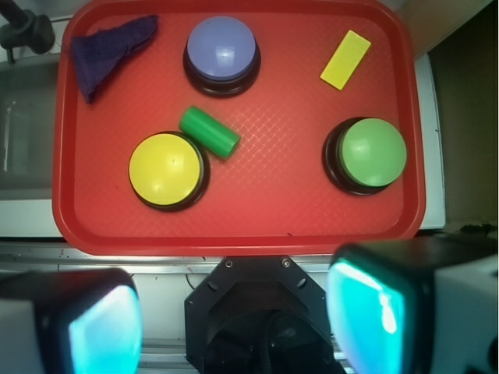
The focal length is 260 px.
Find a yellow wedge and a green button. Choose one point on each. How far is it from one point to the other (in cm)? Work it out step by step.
Yellow wedge: pixel (345, 59), depth ~ 28.2 cm
Green button: pixel (373, 151), depth ~ 25.3 cm
Difference across the image ~ 11.0 cm
Depth difference = 28.2 - 25.3 = 2.9 cm
Total distance = sqrt(difference across the image**2 + depth difference**2) = sqrt(11.0**2 + 2.9**2) = 11.4 cm
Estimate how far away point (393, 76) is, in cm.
29.6
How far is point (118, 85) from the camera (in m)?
0.286
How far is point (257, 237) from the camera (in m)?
0.283
